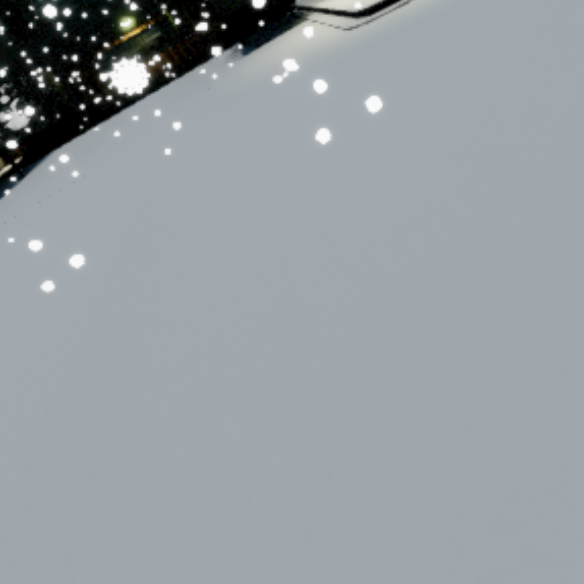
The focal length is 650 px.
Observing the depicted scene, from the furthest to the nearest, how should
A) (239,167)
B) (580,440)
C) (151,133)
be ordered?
(151,133)
(239,167)
(580,440)

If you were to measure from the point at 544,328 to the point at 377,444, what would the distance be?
951 millimetres

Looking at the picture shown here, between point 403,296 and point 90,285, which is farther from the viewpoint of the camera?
point 90,285

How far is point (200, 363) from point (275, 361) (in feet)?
2.58

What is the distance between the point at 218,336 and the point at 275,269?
0.75m

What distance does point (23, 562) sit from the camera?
4162 mm

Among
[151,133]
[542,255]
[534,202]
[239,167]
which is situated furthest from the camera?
[151,133]

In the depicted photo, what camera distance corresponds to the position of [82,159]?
66.8 ft

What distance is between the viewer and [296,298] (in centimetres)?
481

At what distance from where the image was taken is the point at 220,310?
538 cm

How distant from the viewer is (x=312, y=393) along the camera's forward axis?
12.3 feet

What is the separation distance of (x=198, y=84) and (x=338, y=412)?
20.0 m

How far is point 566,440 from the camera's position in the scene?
8.29 feet

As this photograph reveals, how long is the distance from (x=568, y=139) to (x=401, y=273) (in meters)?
1.59

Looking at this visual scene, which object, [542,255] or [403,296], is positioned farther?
[403,296]

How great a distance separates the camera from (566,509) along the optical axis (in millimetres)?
2325

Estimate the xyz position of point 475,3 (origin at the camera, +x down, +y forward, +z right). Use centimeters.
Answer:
(-468, 963, 295)

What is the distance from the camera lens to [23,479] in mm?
4993

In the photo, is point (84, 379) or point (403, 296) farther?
point (84, 379)

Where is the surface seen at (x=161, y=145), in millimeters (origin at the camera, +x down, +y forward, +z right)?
(-3280, 14426, -2788)

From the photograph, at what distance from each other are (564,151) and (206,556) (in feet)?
10.6

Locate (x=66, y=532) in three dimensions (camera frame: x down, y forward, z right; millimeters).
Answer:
(1270, 4148, -1207)

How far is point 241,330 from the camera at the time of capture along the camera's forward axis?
490 centimetres
